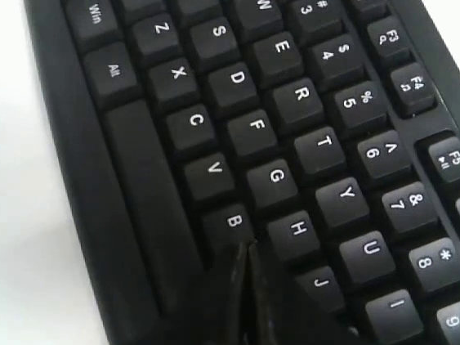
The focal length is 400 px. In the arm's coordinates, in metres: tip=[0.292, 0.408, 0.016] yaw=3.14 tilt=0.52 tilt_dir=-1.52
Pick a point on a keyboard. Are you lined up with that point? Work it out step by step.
Keyboard: pixel (316, 128)
Where the gripper would land: (247, 290)
Gap right in the picture ≈ 0.023 m
Gap up in the picture ≈ 0.053 m
Picture right, in the arm's axes = (cos(yaw), sin(yaw)) = (cos(3.14), sin(3.14)) = (-1.000, 0.002)
Picture up, in the arm's axes = (-sin(yaw), cos(yaw)) = (-0.002, -1.000)
Move = gap right × picture right + gap up × picture up = 0.023 × (-1.000, 0.002) + 0.053 × (-0.002, -1.000) = (-0.023, -0.053) m
Target = tip + move = (0.292, 0.408) + (-0.023, -0.053) = (0.269, 0.355) m
Length of the move = √((-0.023)² + (-0.053)²) = 0.058 m
Lined up (within 0.02 m)? 0.058 ≥ 0.02, so no
